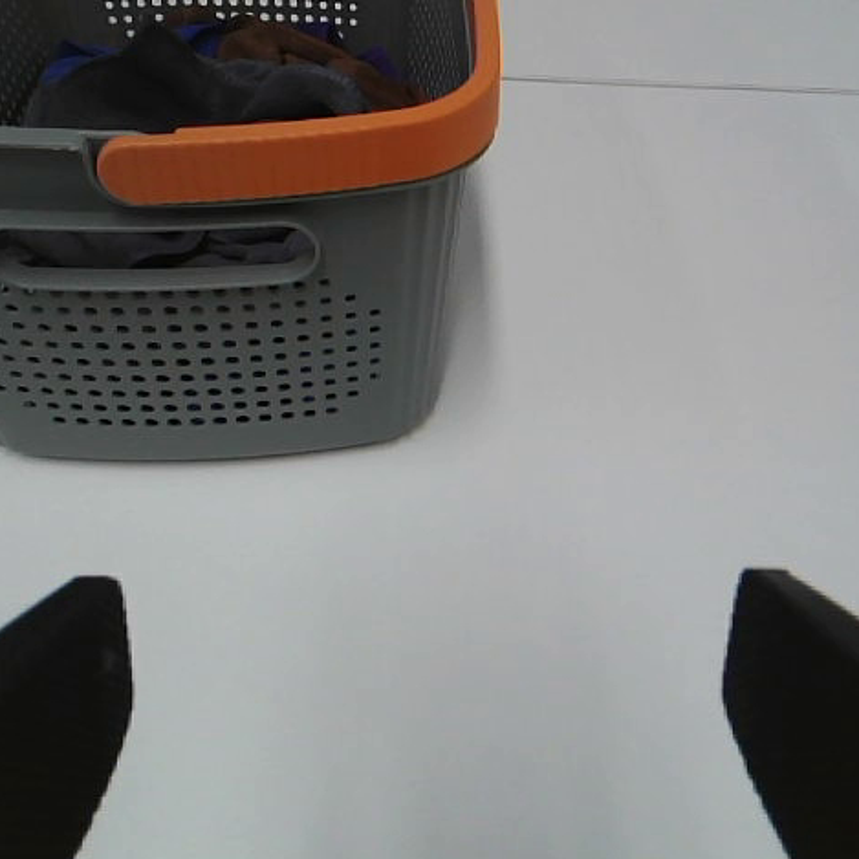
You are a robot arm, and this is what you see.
[request] Quick sanity check: is the towel at (158, 83) closer than 7.1 inches to the end effector tips?
[reply] no
[request] Is the grey perforated basket at (195, 367) within a radius of 16 inches around the gripper fingertips?
[reply] yes
